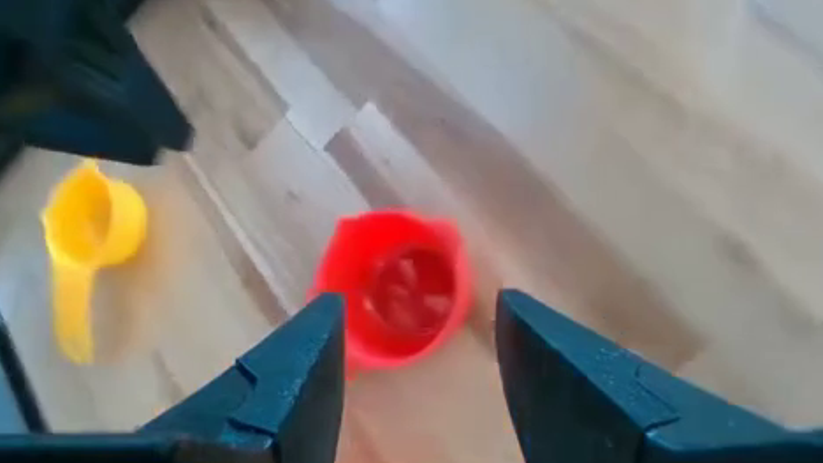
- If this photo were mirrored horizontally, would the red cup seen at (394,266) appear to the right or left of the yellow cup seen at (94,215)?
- Left
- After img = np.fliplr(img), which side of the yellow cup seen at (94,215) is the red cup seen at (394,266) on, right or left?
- Left
